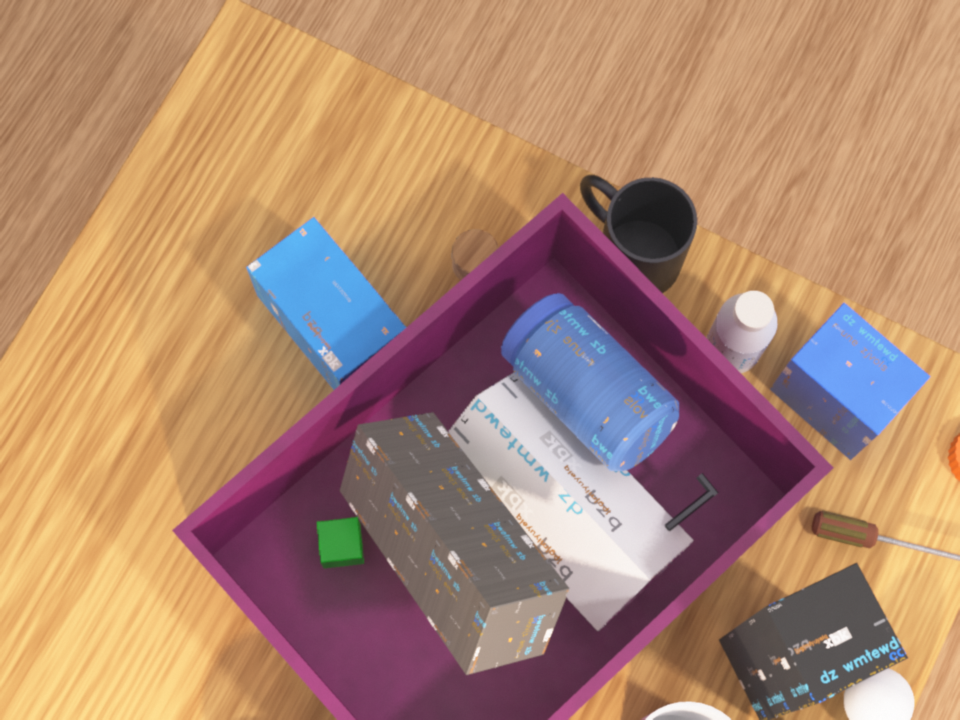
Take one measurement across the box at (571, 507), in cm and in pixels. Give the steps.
True span ≈ 19.4 cm
Edges: (471, 402), (646, 586)
Span in pixels = sqrt((646 - 471)^2 + (586 - 402)^2) = 254 px
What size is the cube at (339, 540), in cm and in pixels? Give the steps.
True span ≈ 3.7 cm
Edges: (337, 519), (342, 565)
Span in pixels = sqrt((342 - 337)^2 + (565 - 519)^2) = 46 px
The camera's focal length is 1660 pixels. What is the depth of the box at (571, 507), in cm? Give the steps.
Depth = focal length * true span / span in pixels = 1660 * 19.4 / 254 = 126.8 cm
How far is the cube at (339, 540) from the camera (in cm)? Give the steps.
Depth = focal length * true span / span in pixels = 1660 * 3.7 / 46 = 133.5 cm
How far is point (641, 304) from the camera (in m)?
1.320
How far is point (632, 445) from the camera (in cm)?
124.7
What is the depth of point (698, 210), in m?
2.235
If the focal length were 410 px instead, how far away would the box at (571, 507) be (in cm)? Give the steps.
Depth = focal length * true span / span in pixels = 410 * 19.4 / 254 = 31.3 cm
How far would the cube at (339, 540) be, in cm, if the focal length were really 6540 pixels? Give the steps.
Depth = focal length * true span / span in pixels = 6540 * 3.7 / 46 = 526.0 cm
